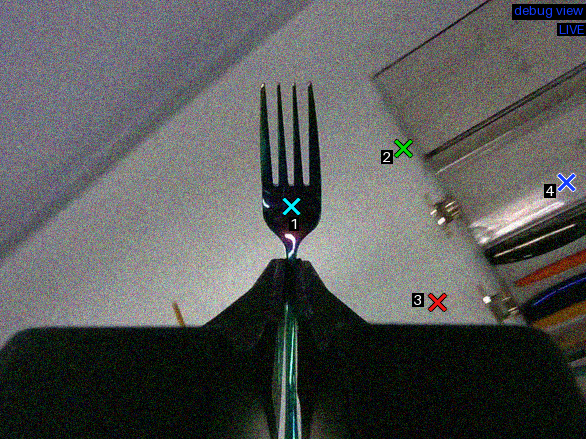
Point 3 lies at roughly 30.1 centimetres from the camera.
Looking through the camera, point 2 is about 32.0 centimetres away.
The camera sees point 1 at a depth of 14.0 centimetres.
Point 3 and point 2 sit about 13.6 centimetres from each other.
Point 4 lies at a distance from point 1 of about 25.2 centimetres.
